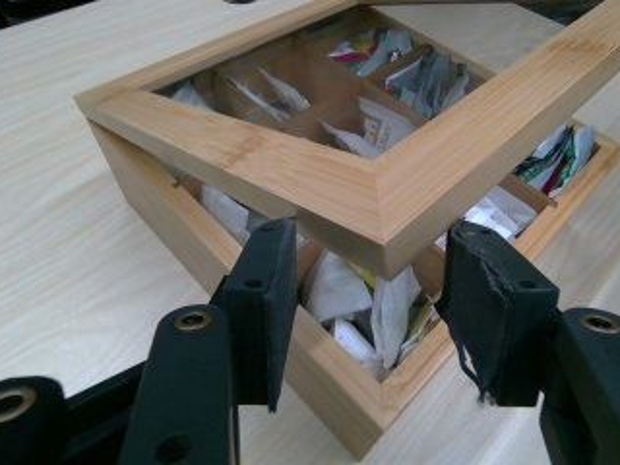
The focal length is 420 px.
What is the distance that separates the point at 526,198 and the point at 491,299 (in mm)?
169

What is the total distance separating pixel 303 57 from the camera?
30.0cm

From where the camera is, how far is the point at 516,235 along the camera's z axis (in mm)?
227

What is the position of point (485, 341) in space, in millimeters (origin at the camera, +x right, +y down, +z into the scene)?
(34, 21, 79)

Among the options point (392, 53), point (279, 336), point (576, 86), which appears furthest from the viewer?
point (392, 53)

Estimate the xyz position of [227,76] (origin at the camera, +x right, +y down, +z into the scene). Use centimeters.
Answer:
(-5.3, -10.2, 27.8)

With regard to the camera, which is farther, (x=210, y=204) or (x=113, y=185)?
(x=113, y=185)

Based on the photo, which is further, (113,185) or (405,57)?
(113,185)

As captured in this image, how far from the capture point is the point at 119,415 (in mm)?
66

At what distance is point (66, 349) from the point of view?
9.55 inches

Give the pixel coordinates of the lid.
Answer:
[247, 146]

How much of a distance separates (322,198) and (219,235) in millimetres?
98

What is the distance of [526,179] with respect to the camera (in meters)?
0.225

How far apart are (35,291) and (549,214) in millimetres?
297

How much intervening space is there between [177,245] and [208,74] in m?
0.111

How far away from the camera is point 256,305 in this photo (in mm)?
74

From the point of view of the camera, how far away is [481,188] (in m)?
0.118

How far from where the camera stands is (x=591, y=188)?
0.722 feet
